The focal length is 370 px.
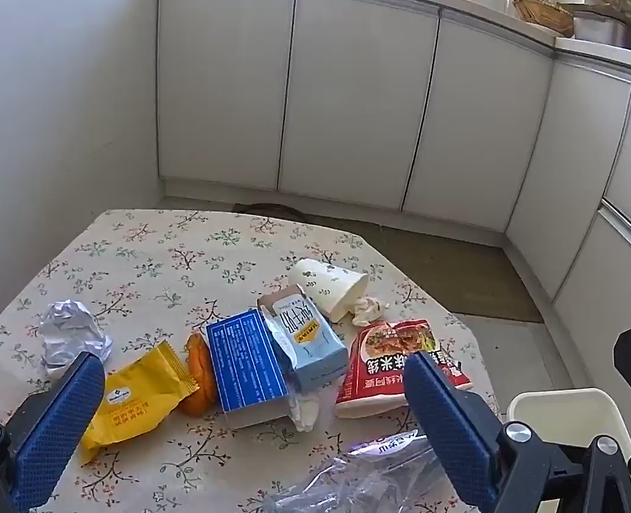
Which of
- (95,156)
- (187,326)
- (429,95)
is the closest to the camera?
(187,326)

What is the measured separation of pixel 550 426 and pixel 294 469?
38.1cm

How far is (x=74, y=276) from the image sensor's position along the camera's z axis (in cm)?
41.3

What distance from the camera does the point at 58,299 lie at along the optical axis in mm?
376

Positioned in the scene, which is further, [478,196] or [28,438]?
[478,196]

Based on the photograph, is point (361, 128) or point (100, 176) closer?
point (100, 176)

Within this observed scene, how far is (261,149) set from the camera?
1.058 m

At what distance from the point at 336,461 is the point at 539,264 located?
0.951 metres

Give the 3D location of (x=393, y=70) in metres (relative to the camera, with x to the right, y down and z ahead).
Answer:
(0.231, -0.506, 0.912)

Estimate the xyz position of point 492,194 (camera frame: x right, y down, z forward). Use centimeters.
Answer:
(58.4, -19.8, 110.0)

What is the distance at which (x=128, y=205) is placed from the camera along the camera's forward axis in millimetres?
934

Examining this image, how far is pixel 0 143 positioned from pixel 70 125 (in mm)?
203

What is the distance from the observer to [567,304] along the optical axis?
0.785 metres

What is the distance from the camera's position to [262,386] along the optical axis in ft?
0.941

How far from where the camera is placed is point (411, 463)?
0.863ft

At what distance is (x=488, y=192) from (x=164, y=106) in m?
1.051

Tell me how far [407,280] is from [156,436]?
0.408 metres

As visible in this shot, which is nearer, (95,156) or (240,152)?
(95,156)

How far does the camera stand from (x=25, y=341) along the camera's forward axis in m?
0.309

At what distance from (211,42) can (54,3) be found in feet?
1.662

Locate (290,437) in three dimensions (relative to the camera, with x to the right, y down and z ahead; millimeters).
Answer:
(-18, 162, 303)

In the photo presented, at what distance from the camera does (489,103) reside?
0.941m

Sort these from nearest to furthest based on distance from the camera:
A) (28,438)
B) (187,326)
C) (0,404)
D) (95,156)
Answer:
1. (28,438)
2. (0,404)
3. (187,326)
4. (95,156)
